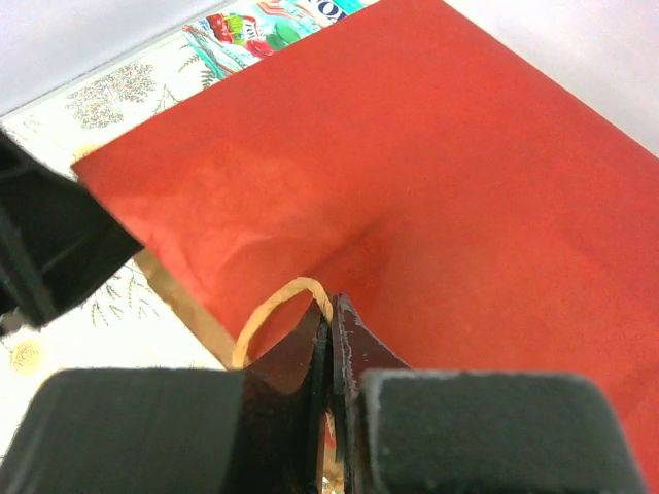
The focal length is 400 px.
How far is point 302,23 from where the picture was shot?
387 mm

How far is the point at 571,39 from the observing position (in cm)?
34.5

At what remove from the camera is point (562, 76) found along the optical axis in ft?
1.22

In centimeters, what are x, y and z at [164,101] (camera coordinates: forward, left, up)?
(38.0, 16.1, 14.3)

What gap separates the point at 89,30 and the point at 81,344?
315 millimetres

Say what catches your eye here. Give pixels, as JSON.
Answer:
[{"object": "tan cord handle", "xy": [270, 307]}]

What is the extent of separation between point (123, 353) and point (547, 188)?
1.019ft

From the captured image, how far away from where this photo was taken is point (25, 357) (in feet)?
1.00

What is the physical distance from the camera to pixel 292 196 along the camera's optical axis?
19.3cm

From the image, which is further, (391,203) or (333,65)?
(333,65)

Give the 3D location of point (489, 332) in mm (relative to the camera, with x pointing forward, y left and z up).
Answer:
(173, -67, -35)

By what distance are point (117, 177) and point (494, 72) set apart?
0.688ft

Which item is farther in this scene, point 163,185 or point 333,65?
point 333,65

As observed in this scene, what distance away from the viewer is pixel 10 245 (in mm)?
143

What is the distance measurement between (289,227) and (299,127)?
2.27 inches

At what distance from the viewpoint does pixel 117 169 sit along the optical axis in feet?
0.62

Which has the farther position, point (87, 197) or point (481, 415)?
point (87, 197)

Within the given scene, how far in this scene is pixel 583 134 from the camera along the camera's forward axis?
222 mm
